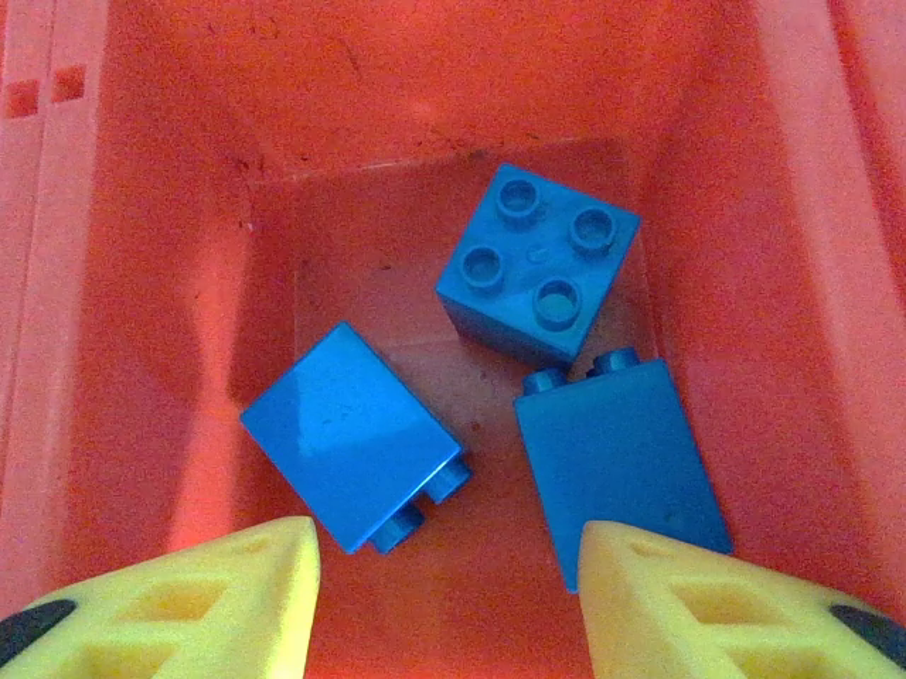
> If this image were projected onto a see-through screen, is the blue brick at column 609, row 439 on the left or right for viewers on the projector's side?
right
> Suppose a robot labels objects in order along a horizontal pass, and the blue brick at column 609, row 439 gets an earlier label than the blue lego at column 354, row 442. Did it start at the left or right?
right
